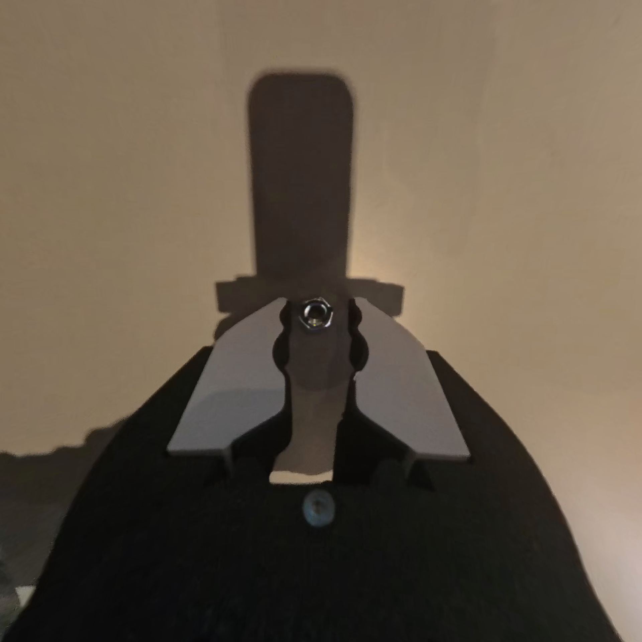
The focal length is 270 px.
Of the spot at 2,363 and the spot at 572,177, the more remote from the camera is the spot at 2,363.
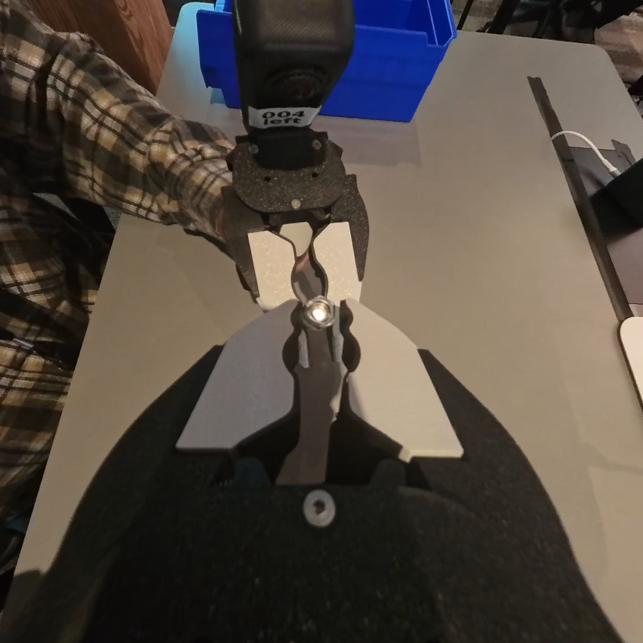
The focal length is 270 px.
Of the spot at 150,230 and the spot at 347,95, the more remote from the camera is the spot at 347,95.
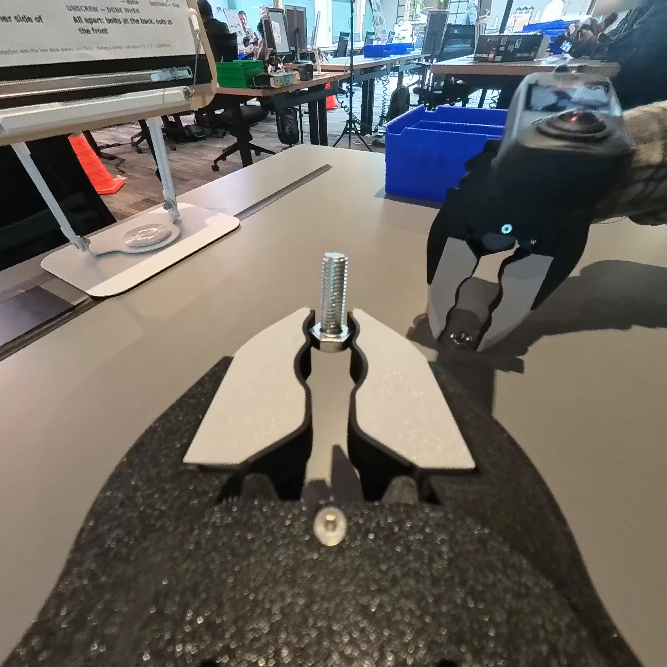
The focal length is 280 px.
Of the spot at 83,385 and the spot at 359,26, the more remote from the camera is the spot at 359,26.
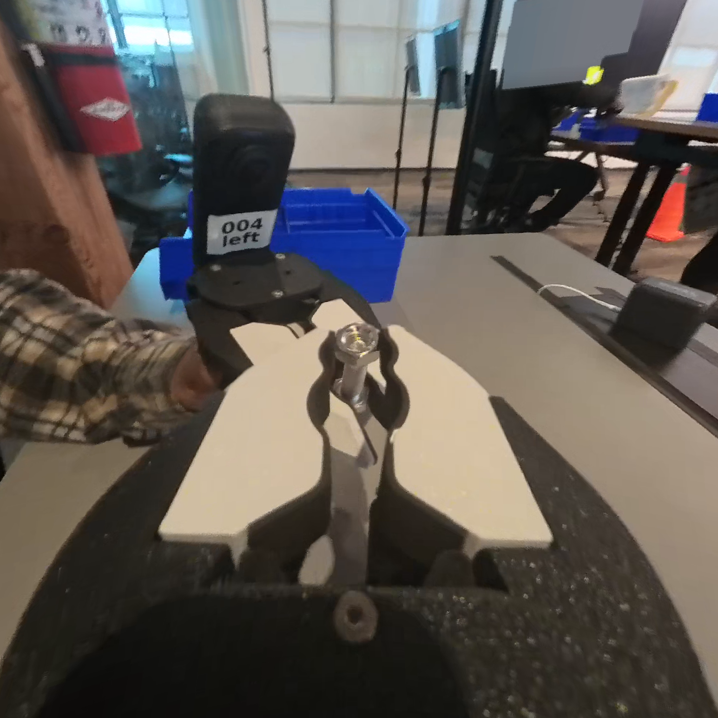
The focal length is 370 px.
Of the spot at 303,272 and the spot at 326,228, the more remote from the camera is the spot at 326,228.
